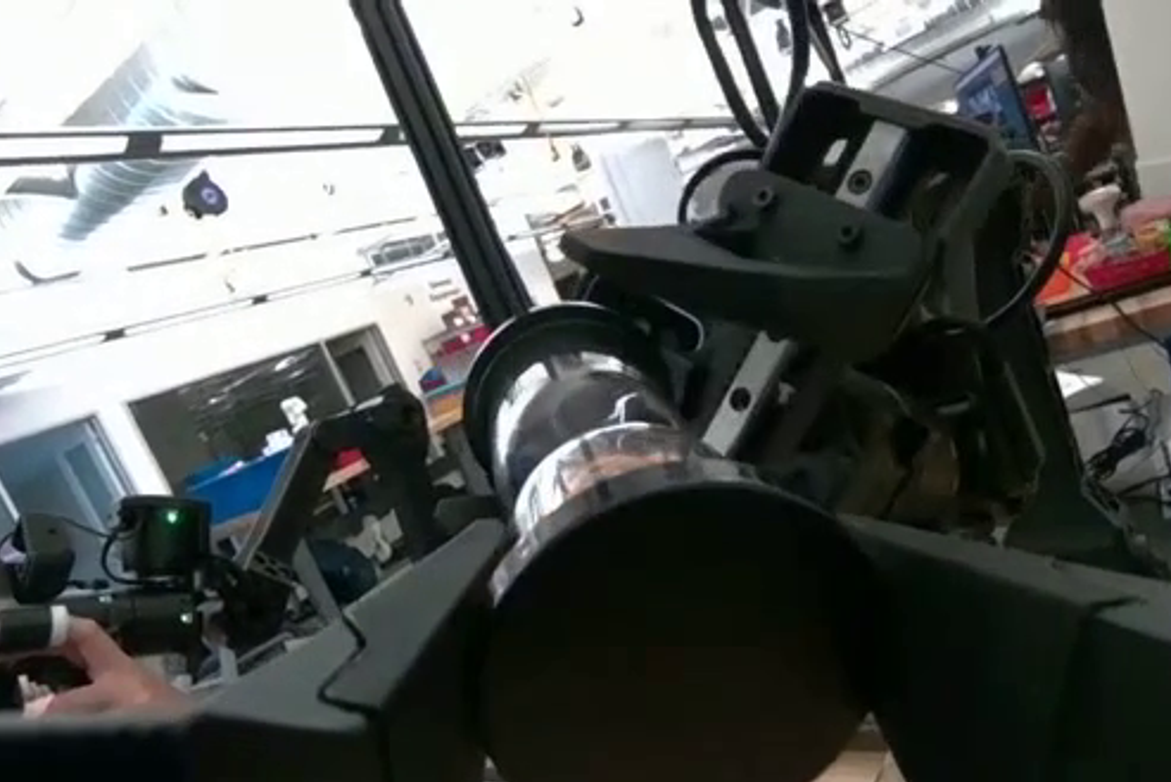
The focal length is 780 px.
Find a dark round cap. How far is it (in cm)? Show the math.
Location: (673, 704)
Edges: (488, 652), (847, 657)
Size in the image = √((847 - 488)² + (657 - 652)²) = 359 px
Physical size ≈ 4.1 cm
Distance from the camera = focal length × physical size / size in the image = 780 × 4.1 / 359 = 8.9 cm
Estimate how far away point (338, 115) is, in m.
4.476
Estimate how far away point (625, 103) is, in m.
5.181
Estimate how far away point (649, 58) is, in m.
5.189
